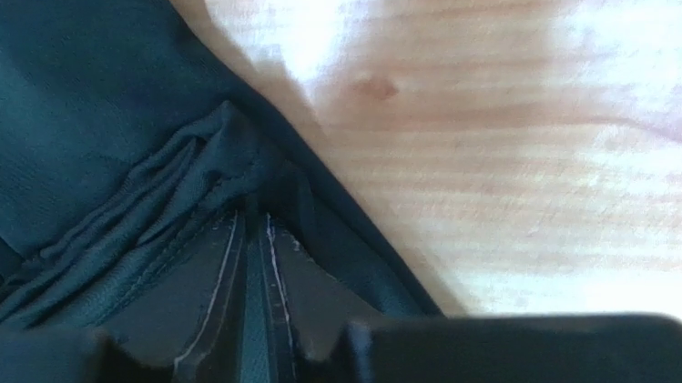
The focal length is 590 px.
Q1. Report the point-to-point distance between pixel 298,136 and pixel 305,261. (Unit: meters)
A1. 0.042 m

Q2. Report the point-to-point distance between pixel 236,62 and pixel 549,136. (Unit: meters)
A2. 0.069 m

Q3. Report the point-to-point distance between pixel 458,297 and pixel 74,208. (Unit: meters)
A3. 0.111 m

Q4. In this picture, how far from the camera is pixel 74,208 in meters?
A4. 0.167 m

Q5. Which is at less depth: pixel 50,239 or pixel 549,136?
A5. Pixel 549,136

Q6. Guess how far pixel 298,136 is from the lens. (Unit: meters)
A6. 0.138 m

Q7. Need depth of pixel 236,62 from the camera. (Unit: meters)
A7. 0.133 m

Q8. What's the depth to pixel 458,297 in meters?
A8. 0.152 m

